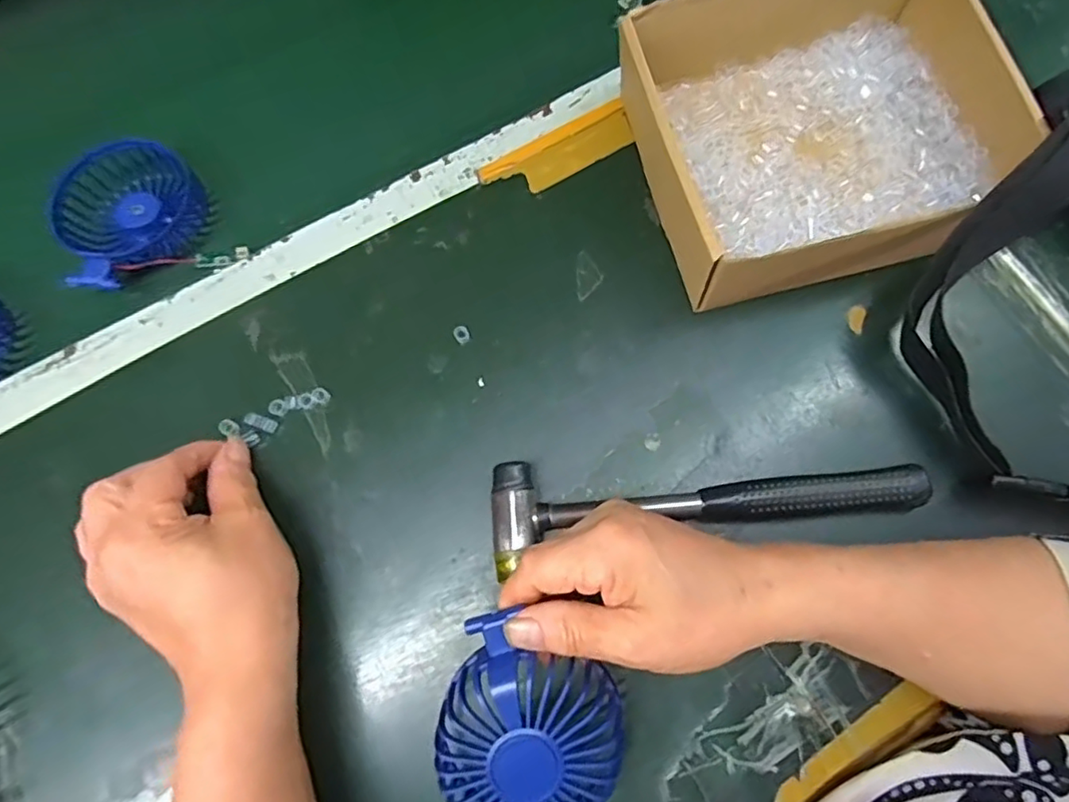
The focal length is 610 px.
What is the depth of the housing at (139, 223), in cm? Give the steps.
Edges: (48, 214), (211, 214)
Real span ≈ 11.0 cm
Span in pixels = 211 - 48 = 163 px
Depth = focal length * real span / span in pixels = 610 * 11.0 / 163 = 41.2 cm
